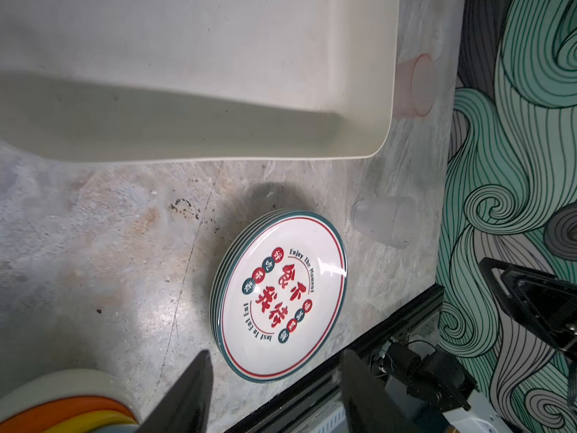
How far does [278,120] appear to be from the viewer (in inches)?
11.57

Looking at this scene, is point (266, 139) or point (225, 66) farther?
point (266, 139)

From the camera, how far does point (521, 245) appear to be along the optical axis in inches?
23.52

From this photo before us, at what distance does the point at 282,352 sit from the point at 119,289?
0.699ft

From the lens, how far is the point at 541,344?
591 mm

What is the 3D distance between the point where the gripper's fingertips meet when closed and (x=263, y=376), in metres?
0.240

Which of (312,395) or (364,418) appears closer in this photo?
(364,418)

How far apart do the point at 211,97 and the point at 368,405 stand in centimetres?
25.4

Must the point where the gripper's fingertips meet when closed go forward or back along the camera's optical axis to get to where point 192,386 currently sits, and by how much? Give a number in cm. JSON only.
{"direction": "back", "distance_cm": 2.2}

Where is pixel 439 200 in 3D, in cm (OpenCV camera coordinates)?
(37.4, -3.7, 62.7)

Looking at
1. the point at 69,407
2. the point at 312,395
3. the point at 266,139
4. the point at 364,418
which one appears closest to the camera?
the point at 364,418

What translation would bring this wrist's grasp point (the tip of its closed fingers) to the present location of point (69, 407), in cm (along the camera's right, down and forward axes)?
(-13.2, 5.9, 5.0)

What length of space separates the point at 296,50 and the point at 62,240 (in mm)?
301

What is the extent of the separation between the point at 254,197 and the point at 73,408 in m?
0.222

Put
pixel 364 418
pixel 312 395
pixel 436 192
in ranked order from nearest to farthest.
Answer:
pixel 364 418 → pixel 312 395 → pixel 436 192

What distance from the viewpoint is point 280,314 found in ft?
1.052

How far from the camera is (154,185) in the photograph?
22.1 cm

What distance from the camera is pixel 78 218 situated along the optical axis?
189mm

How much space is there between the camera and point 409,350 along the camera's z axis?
513 millimetres

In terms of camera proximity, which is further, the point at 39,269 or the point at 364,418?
the point at 39,269

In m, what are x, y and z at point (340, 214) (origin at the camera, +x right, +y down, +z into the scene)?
(0.083, -0.002, 0.398)

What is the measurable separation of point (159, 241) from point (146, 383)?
5.54 inches

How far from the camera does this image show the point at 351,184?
1.322ft

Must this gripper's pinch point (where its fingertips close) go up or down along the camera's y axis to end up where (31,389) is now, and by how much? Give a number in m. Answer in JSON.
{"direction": "down", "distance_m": 0.055}

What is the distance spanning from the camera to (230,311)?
0.259 meters

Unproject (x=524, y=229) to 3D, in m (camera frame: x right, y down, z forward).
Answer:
(0.544, 0.028, 0.591)

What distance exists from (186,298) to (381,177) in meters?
0.374
